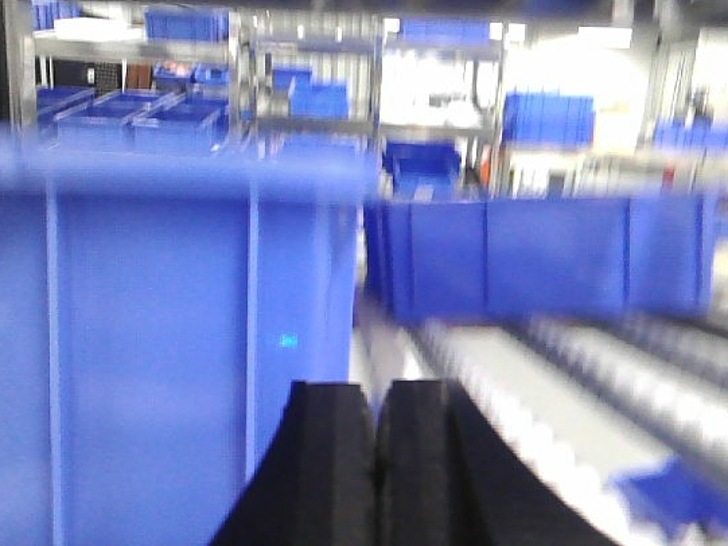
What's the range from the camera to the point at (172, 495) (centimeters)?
26.9
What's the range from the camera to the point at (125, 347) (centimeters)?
25.6
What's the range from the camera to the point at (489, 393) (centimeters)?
56.8
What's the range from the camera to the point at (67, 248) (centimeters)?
24.4
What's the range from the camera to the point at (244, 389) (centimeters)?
26.2
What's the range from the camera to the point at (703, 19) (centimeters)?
92.4
